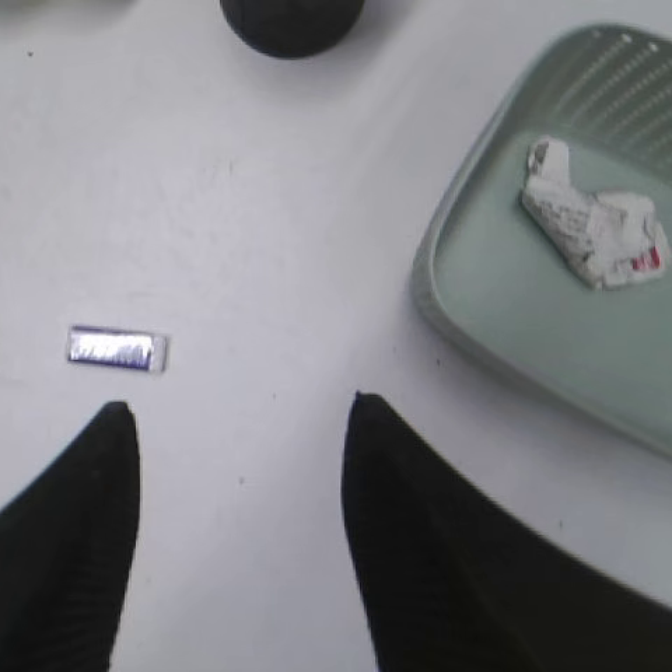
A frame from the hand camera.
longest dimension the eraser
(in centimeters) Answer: 5.3 cm
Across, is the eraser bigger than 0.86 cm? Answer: Yes
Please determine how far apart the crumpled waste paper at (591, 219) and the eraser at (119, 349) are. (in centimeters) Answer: 24.4 cm
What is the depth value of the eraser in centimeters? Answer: 36.3 cm
